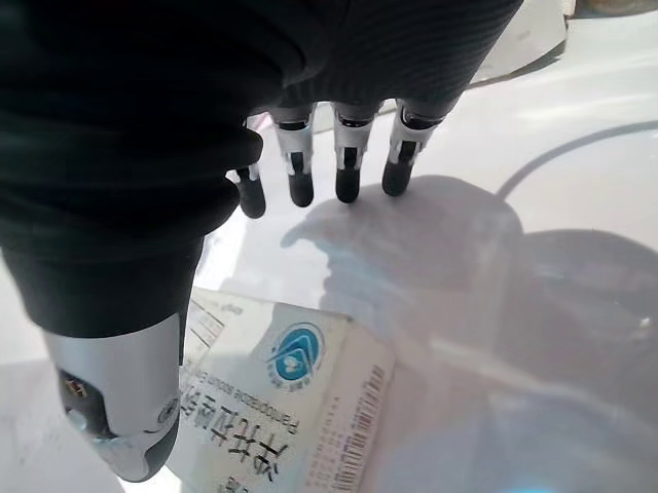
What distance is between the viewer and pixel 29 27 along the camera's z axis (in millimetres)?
34

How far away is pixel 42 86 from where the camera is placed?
0.037m

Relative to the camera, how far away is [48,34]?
3.4 centimetres

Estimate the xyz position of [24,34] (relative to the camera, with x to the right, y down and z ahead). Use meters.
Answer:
(-0.033, -0.023, 0.034)

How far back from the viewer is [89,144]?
41mm

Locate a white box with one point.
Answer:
[293,411]

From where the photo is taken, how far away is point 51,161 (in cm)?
4.0

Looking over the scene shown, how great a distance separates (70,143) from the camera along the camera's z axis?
4.0cm

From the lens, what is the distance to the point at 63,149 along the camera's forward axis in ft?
0.132

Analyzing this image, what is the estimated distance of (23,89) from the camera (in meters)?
0.036

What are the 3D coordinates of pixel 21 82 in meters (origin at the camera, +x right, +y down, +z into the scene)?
(-0.035, -0.019, 0.036)
